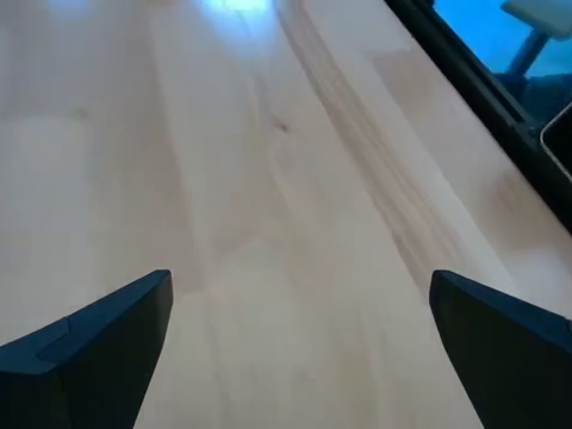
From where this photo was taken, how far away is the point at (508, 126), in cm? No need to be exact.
About 24 cm.

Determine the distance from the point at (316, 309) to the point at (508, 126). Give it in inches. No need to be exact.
About 7 in.

